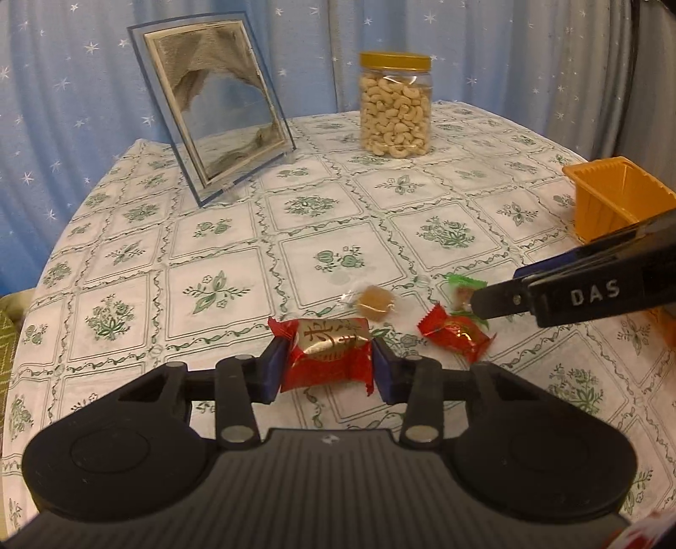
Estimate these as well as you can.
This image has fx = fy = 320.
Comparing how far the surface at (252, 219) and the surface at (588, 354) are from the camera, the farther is the surface at (252, 219).
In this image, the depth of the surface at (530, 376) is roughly 16 cm.
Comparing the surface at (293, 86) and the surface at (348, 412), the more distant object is the surface at (293, 86).
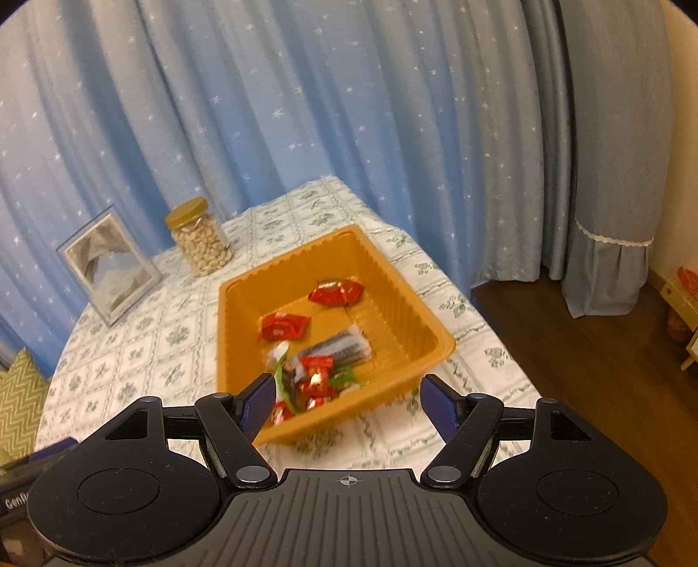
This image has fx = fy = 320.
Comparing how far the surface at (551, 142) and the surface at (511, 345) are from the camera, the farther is the surface at (511, 345).
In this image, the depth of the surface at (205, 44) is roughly 60 cm.
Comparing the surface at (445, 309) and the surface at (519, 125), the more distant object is the surface at (519, 125).
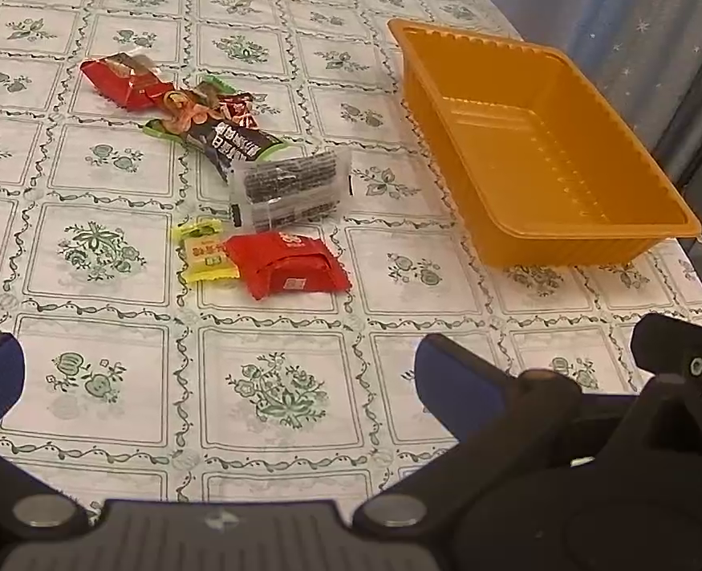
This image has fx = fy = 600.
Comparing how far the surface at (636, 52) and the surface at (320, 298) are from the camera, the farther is the surface at (636, 52).
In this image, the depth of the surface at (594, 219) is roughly 51 cm.
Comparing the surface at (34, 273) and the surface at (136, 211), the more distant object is the surface at (136, 211).
